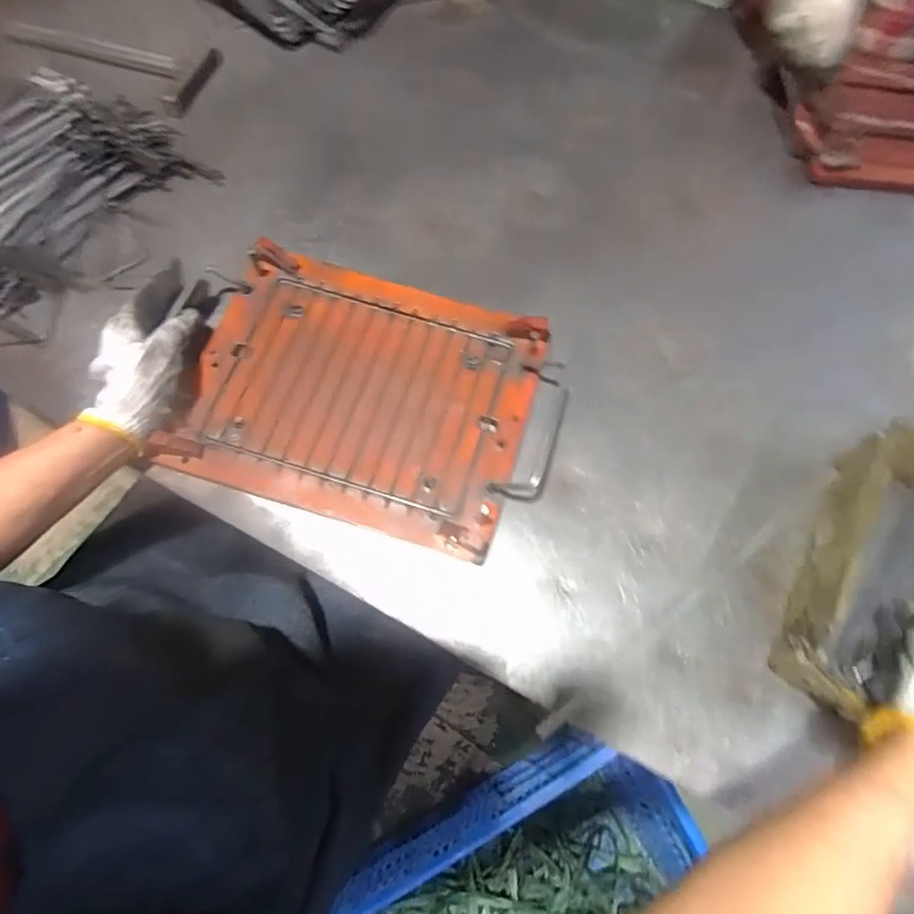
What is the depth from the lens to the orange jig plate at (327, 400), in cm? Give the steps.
Edges: (198, 374), (544, 480)
Real size parallel to the image plane ≈ 33.6 cm
Size in the image = sqrt((544 - 198)^2 + (480 - 374)^2) = 362 px
Focal length ≈ 560 px
Depth = focal length * real size / size in the image = 560 * 33.6 / 362 = 52.0 cm
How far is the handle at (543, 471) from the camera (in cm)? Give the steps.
Edges: (558, 380), (509, 500)
Real size parallel to the image plane ≈ 12.0 cm
Size in the image = sqrt((558 - 509)^2 + (500 - 380)^2) = 130 px
Depth = focal length * real size / size in the image = 560 * 12.0 / 130 = 51.7 cm
